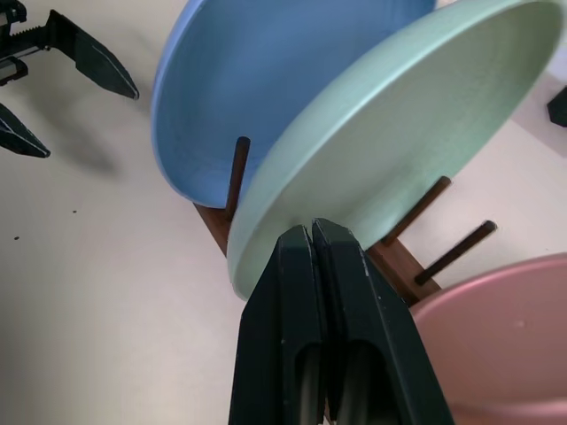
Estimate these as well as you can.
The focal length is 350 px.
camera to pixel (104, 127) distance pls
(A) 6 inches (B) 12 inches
B
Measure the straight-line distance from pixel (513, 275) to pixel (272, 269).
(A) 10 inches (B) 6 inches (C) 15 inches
B
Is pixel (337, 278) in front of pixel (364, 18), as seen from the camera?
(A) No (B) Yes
B
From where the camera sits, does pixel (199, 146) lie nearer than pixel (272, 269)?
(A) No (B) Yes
A
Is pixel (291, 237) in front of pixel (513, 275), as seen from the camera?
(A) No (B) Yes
B
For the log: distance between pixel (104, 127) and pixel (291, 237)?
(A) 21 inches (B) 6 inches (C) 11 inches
C
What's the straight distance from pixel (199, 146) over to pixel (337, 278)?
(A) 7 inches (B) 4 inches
A
